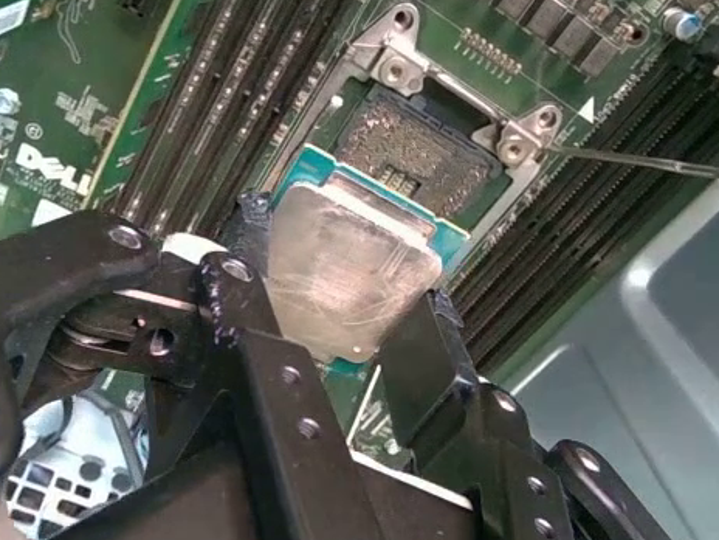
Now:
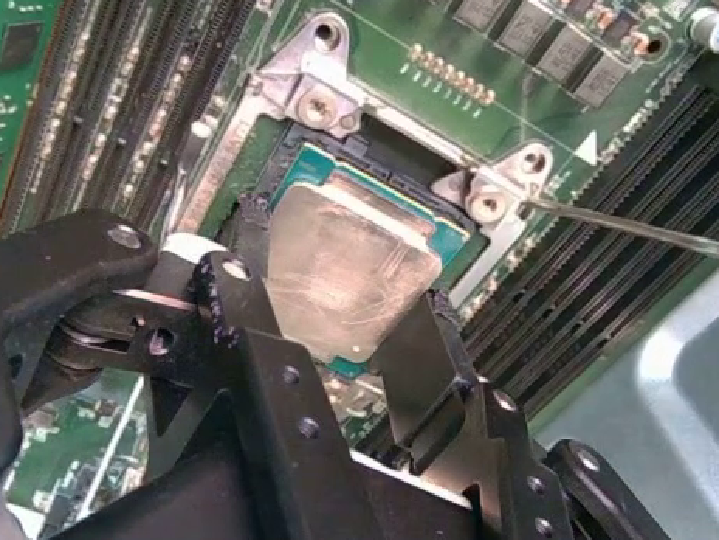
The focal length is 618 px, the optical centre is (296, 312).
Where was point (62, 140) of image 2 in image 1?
[203, 91]
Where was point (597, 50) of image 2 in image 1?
[596, 35]
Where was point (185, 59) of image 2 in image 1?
[298, 33]
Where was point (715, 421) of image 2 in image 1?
[677, 318]
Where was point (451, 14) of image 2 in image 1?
[494, 6]
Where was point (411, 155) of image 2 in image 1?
[458, 110]
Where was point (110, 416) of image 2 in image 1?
hidden
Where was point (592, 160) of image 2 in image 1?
[591, 119]
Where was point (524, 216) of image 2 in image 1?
[539, 160]
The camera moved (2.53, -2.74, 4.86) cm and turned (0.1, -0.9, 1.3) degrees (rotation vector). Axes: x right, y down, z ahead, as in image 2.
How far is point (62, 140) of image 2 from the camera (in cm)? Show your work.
Same point in image 1: (203, 91)
Lens distortion: small
Without the rotation = (203, 91) rotated by (-0.1, 0.9, -1.3) degrees = (208, 95)
Shift in x = 208 - 62 = 146 px
Pixels from centre = 208 - 296 = -88 px
Depth = (focal length * move right - pixels from centre * move ahead) / shift = (618 * 2.53 - (-88) * 4.86) / 146 = (1563.54 - (-427.68)) / 146 = 1991.22 / 146 = 13.6 cm
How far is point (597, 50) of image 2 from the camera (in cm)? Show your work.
Same point in image 1: (596, 35)
Lens distortion: small
Without the rotation = (596, 35) rotated by (-0.1, 0.9, -1.3) degrees = (601, 27)
Shift in y = 27 - 50 = -23 px
Pixels from centre = 27 - 312 = -285 px
Depth = (focal length * move down - pixels from centre * move ahead) / shift = (618 * (-2.74) - (-285) * 4.86) / (-23) = (-1693.32 - (-1385.1)) / (-23) = -308.22 / (-23) = 13.4 cm
